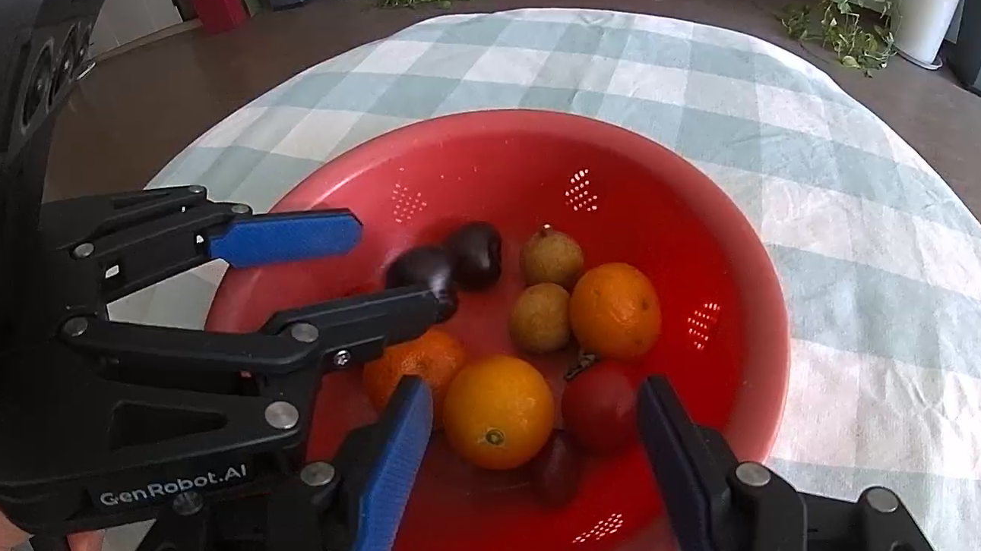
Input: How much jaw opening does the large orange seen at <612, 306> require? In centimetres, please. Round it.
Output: 3
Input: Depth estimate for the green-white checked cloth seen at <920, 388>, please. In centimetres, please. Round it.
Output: 15
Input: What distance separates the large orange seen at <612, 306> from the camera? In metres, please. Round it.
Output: 0.16
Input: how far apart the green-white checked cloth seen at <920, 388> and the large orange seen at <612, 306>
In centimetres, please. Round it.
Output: 16
